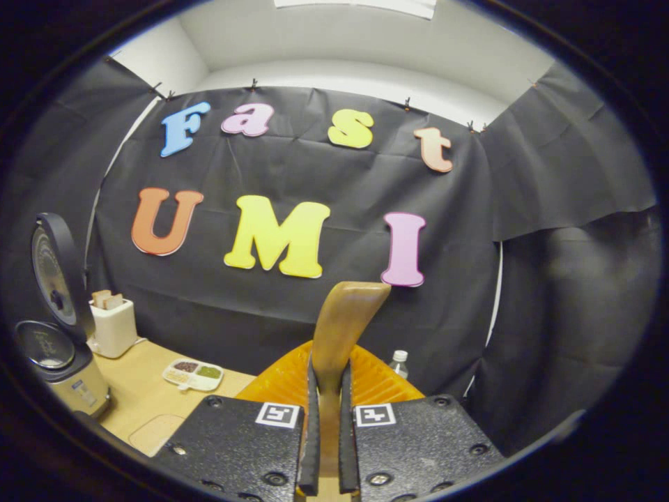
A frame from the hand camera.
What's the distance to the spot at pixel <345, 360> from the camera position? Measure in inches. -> Along the camera's viewing axis, the spot at pixel <345, 360> is 3.8 inches out.
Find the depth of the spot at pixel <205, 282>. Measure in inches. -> From the viewpoint of this photo, the spot at pixel <205, 282> is 27.1 inches away.
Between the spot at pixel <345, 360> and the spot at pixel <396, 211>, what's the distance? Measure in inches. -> Going straight from the spot at pixel <345, 360> to the spot at pixel <396, 211> covers 30.8 inches.
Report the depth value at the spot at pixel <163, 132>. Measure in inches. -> Looking through the camera, the spot at pixel <163, 132> is about 27.2 inches away.
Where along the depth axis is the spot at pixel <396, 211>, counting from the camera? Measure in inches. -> From the lens, the spot at pixel <396, 211> is about 31.8 inches away.
